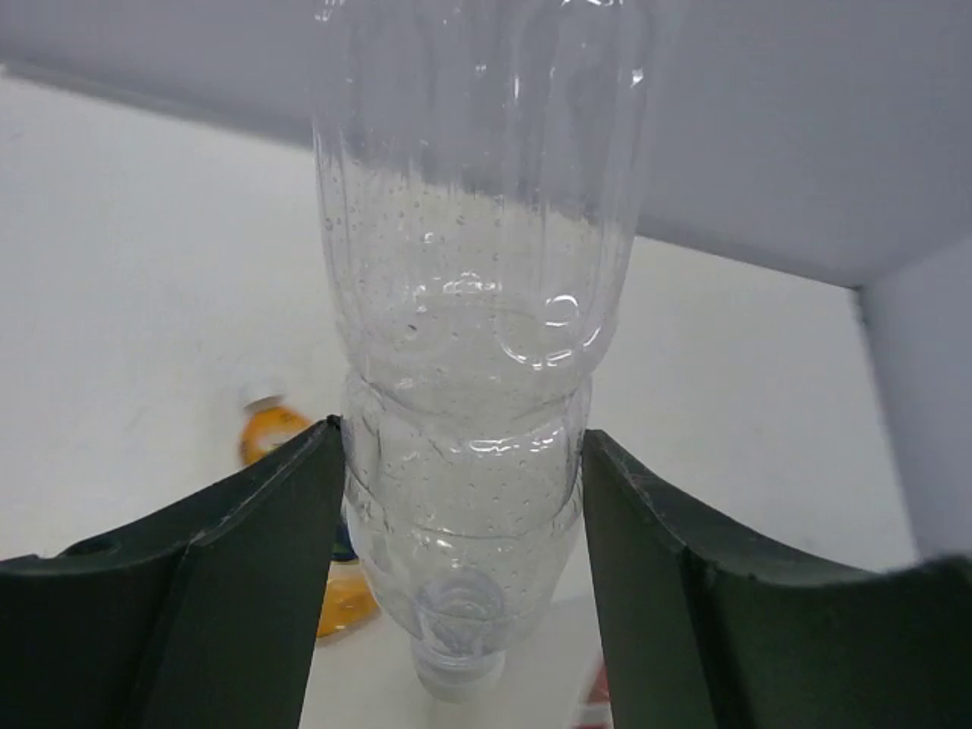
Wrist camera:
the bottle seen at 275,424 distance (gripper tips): 36.2 cm
